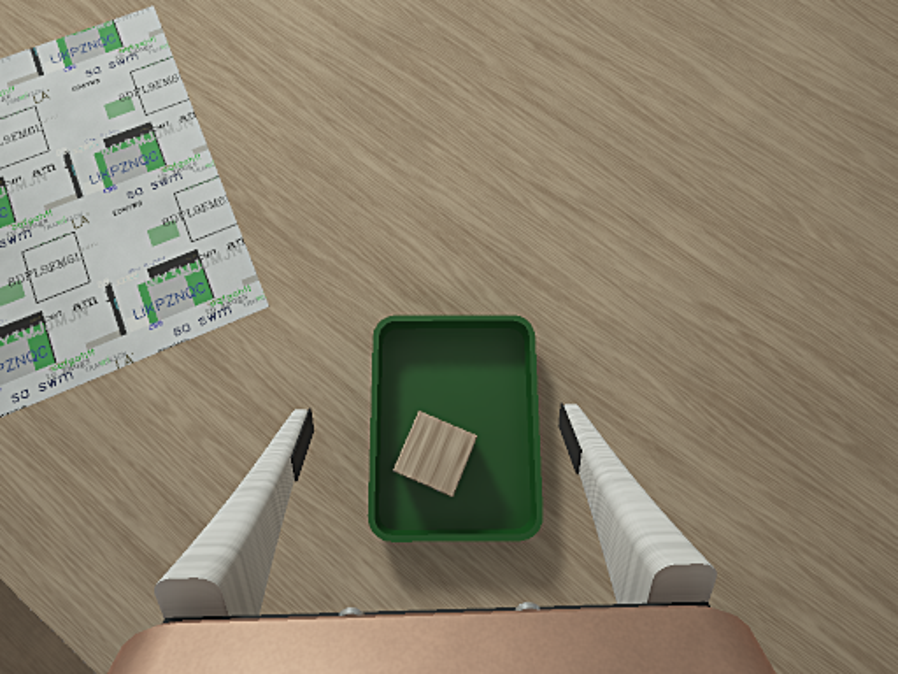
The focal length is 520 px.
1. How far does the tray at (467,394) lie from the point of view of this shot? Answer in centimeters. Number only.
37.7
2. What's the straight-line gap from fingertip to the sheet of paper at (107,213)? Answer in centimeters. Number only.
37.2
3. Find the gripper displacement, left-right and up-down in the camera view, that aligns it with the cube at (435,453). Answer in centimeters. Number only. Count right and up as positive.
(-0.1, -10.8)
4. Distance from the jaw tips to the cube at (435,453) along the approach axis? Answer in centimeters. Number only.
11.3
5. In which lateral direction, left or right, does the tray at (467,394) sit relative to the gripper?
right
